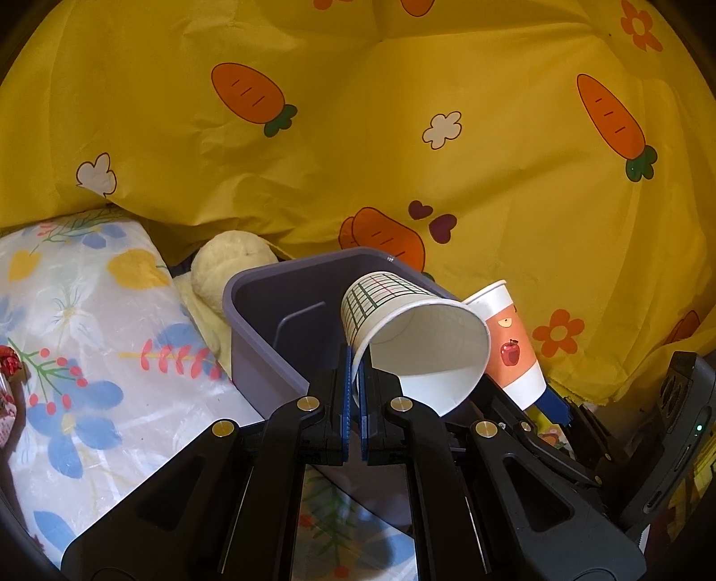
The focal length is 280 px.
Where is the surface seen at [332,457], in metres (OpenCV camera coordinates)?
(-0.006, 0.047, 0.063)

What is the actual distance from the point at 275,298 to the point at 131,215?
0.278 meters

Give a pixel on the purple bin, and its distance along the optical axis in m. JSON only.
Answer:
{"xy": [264, 353], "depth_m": 0.136}

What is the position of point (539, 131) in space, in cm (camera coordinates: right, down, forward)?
(24.9, -20.6, 25.9)

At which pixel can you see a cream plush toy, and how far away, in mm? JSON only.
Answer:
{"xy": [228, 267], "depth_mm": 317}

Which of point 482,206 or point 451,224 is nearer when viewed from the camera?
point 482,206

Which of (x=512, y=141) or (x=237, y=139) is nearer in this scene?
(x=512, y=141)

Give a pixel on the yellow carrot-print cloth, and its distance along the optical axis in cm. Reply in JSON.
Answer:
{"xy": [358, 133], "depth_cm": 40.9}

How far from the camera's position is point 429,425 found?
66 millimetres

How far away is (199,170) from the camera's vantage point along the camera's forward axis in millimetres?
344

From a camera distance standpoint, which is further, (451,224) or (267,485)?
(451,224)

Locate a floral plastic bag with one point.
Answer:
[90,330]

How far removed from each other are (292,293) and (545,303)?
346 mm

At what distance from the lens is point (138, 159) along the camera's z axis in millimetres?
239

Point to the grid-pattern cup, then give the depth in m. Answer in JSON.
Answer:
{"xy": [403, 330], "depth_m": 0.161}

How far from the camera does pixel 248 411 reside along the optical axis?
175 mm

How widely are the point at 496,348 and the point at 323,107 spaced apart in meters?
0.447

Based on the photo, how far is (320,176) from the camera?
18.39 inches

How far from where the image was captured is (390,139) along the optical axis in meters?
0.383

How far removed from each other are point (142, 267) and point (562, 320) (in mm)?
547

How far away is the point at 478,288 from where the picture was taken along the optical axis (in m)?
0.393

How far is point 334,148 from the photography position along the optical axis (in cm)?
43.6
